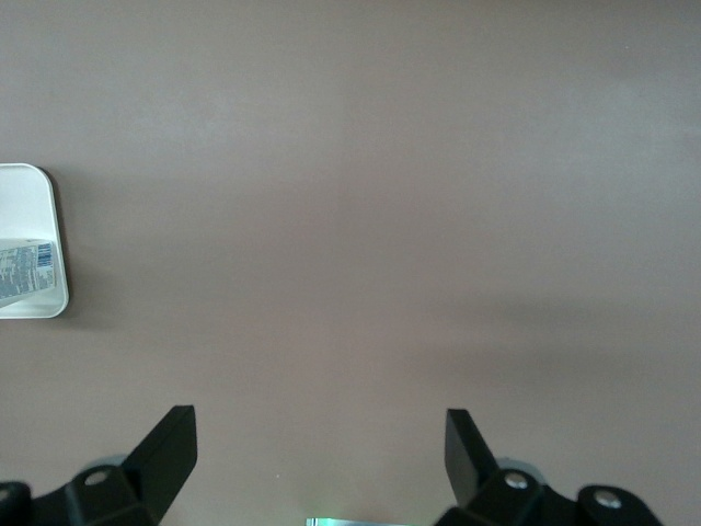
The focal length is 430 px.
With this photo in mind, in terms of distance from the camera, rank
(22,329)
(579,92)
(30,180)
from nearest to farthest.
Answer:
(579,92)
(30,180)
(22,329)

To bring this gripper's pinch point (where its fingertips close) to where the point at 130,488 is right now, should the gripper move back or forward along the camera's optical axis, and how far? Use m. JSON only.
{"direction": "back", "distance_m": 0.056}

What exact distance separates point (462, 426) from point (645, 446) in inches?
27.09

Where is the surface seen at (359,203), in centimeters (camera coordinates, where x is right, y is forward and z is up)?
(0.9, 58.3, 8.4)

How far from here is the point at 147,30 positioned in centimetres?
55.1

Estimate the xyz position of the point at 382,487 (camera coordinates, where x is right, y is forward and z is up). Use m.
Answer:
(0.047, 0.662, -0.349)

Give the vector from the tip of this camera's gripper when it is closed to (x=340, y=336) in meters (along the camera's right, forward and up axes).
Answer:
(-0.008, 0.455, -0.046)

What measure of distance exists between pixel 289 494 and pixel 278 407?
153 mm

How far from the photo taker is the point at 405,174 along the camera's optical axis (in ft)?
1.885

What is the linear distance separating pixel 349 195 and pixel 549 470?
20.41 inches

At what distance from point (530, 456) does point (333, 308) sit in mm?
380

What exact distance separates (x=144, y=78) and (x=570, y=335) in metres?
0.691

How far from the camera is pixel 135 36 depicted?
55.2 centimetres

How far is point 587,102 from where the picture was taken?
55.0 centimetres

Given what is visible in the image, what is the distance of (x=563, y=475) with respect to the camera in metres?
0.649

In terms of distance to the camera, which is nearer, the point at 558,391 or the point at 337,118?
the point at 337,118

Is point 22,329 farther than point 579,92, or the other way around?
point 22,329

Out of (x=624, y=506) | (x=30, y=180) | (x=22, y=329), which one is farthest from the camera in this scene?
(x=22, y=329)

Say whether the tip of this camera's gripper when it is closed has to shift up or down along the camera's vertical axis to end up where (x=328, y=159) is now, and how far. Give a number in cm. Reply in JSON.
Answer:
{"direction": "up", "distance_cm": 20.2}

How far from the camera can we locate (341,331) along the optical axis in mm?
618

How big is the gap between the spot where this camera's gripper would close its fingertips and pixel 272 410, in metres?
0.519

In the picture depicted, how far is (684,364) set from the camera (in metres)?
0.611

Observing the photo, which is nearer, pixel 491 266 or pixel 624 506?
pixel 624 506

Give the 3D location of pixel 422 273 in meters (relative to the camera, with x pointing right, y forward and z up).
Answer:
(0.097, 0.598, -0.012)

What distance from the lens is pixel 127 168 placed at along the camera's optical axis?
584mm

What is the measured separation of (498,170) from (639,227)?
21.1 centimetres

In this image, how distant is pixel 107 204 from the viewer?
59.4 cm
